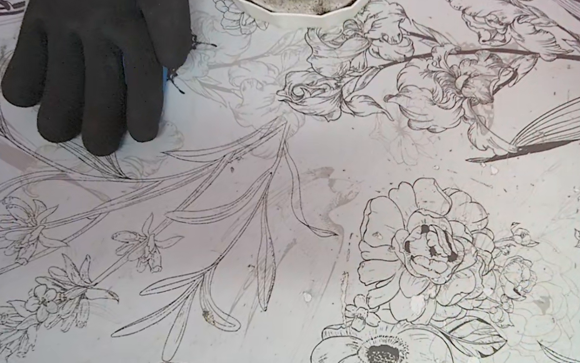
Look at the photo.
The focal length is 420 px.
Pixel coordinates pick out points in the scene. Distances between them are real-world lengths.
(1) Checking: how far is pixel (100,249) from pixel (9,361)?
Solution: 8.3 cm
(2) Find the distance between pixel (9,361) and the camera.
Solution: 30.7 cm
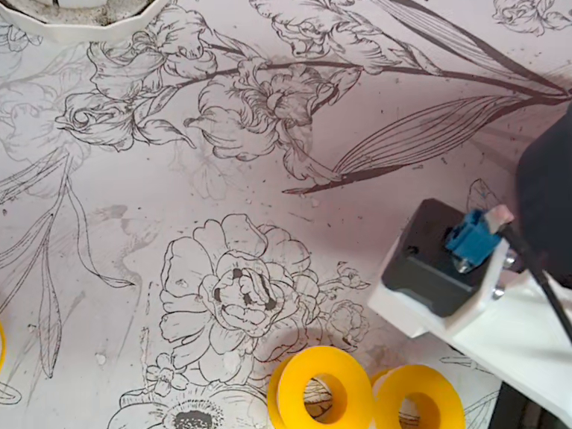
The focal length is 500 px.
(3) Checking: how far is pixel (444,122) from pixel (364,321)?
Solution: 16.6 cm
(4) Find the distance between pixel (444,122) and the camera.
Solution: 41.7 cm
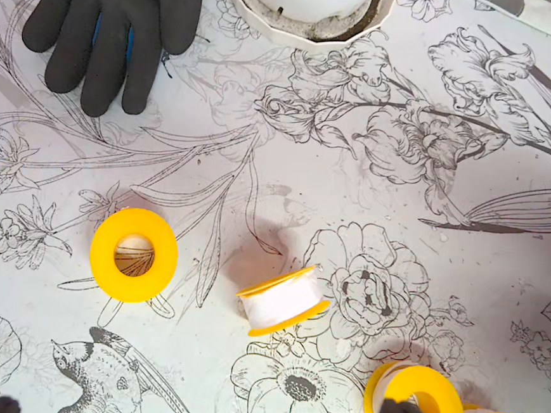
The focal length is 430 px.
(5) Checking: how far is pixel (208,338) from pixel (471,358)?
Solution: 20.2 cm
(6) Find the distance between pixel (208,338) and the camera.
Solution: 30.4 cm
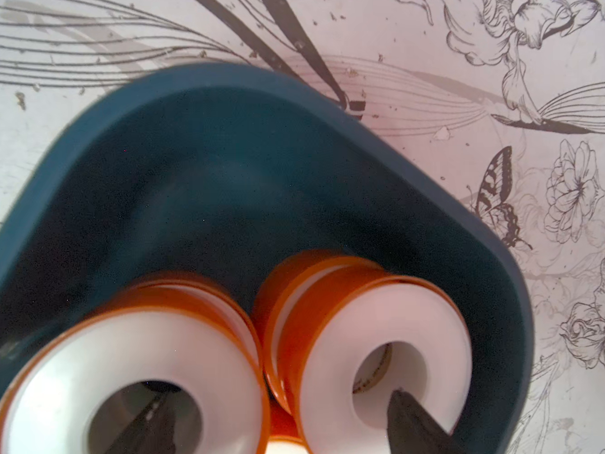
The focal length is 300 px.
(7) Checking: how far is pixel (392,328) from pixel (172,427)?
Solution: 7.7 cm
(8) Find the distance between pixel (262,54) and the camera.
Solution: 14.3 cm
